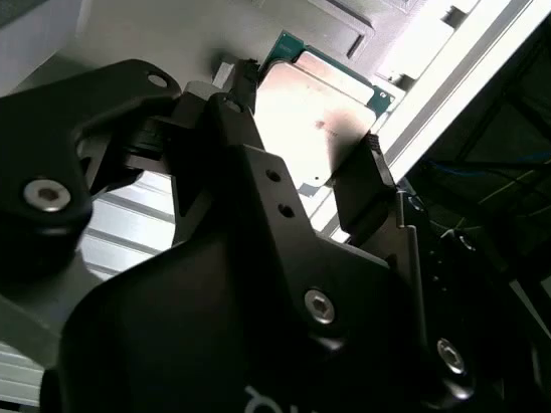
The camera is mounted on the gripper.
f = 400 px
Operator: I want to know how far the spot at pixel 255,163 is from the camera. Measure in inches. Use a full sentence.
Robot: The spot at pixel 255,163 sits 3.6 inches from the camera.
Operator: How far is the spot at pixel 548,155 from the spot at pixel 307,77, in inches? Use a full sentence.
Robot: A straight line from the spot at pixel 548,155 to the spot at pixel 307,77 would be 53.9 inches long.
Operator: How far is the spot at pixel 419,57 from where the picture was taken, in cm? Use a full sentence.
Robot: Along the camera's viewing axis, the spot at pixel 419,57 is 21.2 centimeters out.
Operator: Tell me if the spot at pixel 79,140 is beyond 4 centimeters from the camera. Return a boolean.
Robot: True
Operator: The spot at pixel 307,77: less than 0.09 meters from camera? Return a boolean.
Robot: False
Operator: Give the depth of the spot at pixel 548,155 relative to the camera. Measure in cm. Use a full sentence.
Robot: The range from the camera to the spot at pixel 548,155 is 121.5 centimeters.
